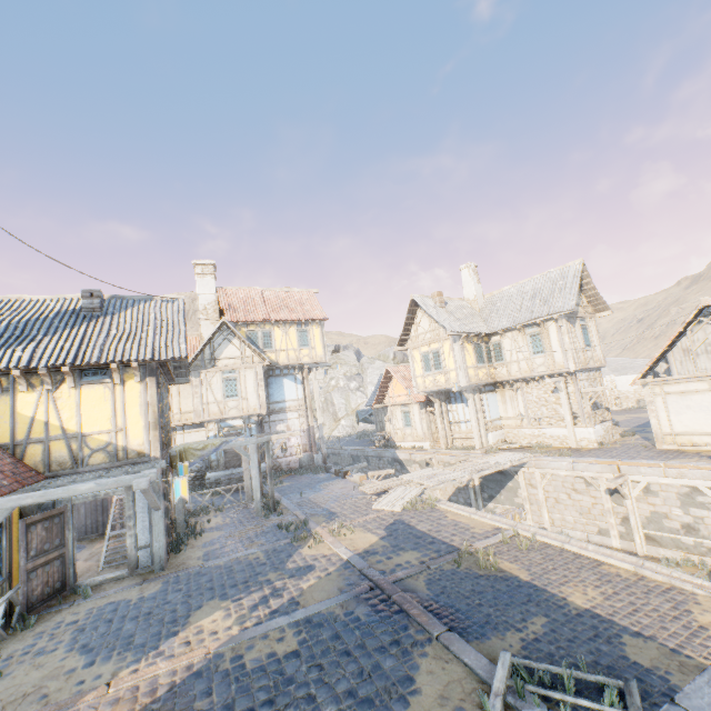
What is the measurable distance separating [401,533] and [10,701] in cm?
810

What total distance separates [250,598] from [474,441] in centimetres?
1637

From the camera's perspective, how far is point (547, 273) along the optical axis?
834 inches

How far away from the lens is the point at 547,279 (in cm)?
2088

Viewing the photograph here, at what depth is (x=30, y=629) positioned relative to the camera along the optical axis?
761 cm

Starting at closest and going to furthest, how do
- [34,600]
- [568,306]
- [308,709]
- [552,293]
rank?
[308,709], [34,600], [568,306], [552,293]

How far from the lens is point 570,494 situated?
15.8 m

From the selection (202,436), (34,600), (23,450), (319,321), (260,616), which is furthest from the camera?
(319,321)

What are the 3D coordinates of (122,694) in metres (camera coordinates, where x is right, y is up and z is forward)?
(-3.48, -5.08, 5.32)

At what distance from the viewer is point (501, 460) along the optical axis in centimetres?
1688

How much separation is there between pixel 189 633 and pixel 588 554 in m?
8.14

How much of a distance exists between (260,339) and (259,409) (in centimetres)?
458

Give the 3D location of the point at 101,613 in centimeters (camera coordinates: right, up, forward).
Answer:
(-561, -571, 786)

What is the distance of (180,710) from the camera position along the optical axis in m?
4.88

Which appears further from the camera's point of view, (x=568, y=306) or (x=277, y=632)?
(x=568, y=306)

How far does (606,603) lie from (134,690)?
299 inches

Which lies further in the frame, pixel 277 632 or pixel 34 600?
pixel 34 600

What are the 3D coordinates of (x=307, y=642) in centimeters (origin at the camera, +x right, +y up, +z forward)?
(-81, -480, 594)

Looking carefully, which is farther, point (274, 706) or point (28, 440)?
point (28, 440)

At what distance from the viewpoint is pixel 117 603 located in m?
8.23

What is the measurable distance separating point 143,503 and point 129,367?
3.96 meters

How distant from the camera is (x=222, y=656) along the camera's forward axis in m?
5.89

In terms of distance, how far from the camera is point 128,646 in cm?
653
